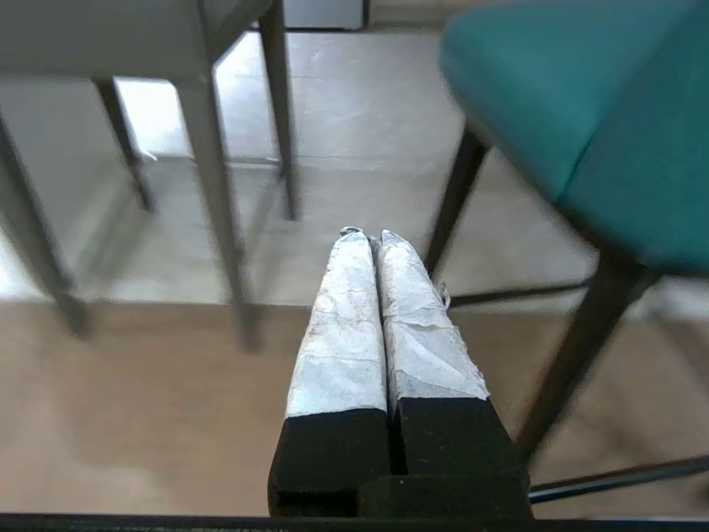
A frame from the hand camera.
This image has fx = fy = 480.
excess range of the spot at <198, 244> relative to the spot at <524, 29>: 67.0 centimetres
distant one of the spot at <615, 202>, the spot at <580, 446>: the spot at <580, 446>
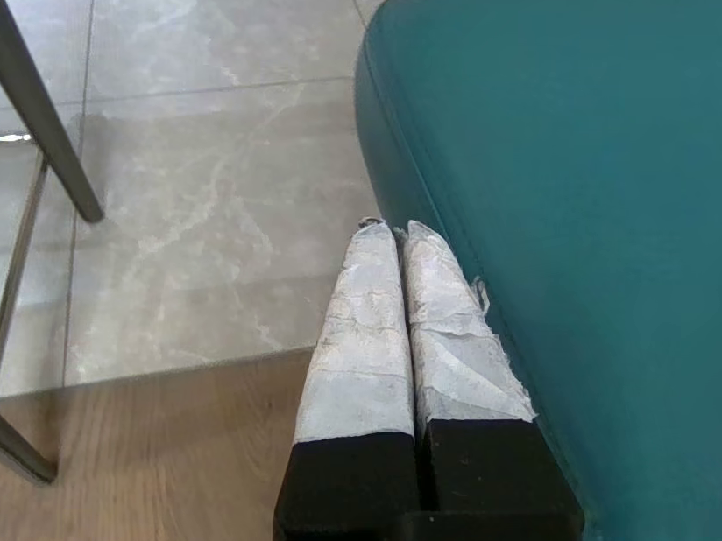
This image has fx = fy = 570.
excess range of the spot at <296, 375> relative to the spot at <3, 326>: 13.4 centimetres
distant one of the spot at <58, 31>, the spot at <225, 287>: the spot at <58, 31>
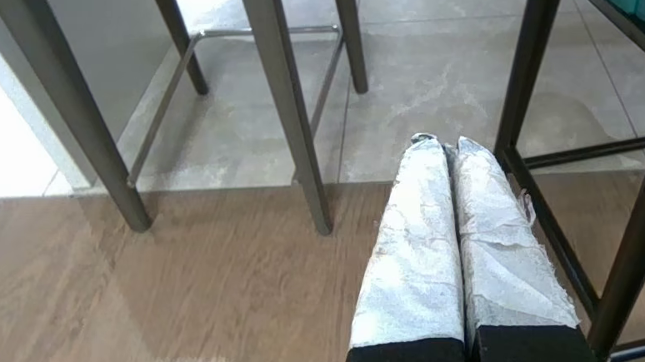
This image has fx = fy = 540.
excess range of the spot at <112, 95> relative to the spot at <603, 169>: 28.0 centimetres
distant one of the spot at <242, 149>, the spot at <345, 228>: the spot at <242, 149>
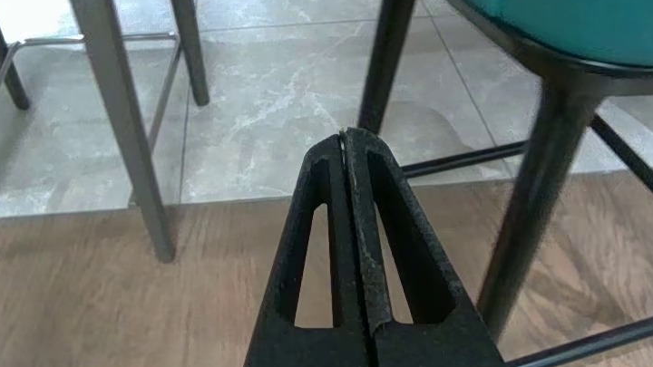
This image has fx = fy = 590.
excess range of the spot at <464, 116> relative to the spot at <151, 313>: 34.5 centimetres
distant one of the spot at <591, 322>, the spot at <190, 166>: the spot at <190, 166>
